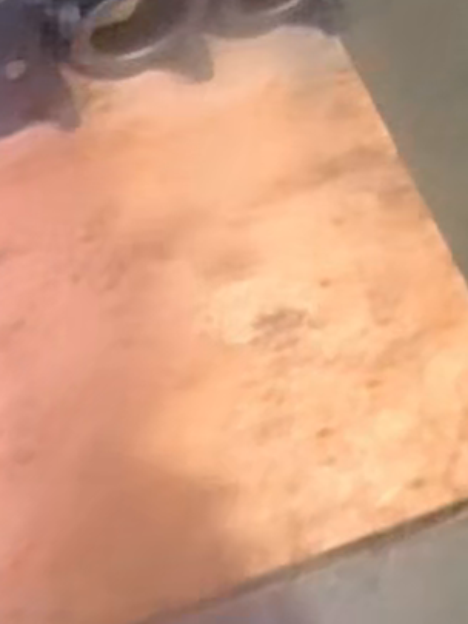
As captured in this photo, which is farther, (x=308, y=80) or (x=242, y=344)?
(x=308, y=80)

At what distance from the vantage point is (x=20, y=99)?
1.393 m

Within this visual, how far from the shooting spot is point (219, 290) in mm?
1377

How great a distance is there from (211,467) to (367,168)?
0.418 meters

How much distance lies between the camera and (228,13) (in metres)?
1.378

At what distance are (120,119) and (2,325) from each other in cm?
29.0

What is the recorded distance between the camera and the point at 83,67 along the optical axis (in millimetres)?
1392

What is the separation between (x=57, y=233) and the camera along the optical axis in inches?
54.80

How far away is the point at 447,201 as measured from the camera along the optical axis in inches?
67.48

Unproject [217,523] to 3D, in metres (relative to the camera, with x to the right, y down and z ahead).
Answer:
(-0.018, 0.214, 1.292)

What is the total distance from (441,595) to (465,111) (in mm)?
695

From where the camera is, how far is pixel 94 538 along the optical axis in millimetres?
1278

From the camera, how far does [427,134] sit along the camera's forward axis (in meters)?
1.761

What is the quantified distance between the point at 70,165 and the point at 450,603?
66.3cm

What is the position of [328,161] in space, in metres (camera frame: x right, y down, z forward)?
(0.114, -0.182, 1.468)

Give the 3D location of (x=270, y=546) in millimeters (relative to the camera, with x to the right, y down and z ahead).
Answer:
(35, 236, 1291)

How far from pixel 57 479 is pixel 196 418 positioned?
160 mm

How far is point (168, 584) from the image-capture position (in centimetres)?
126.9

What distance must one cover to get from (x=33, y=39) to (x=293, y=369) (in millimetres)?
470

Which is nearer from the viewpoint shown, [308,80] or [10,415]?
[10,415]
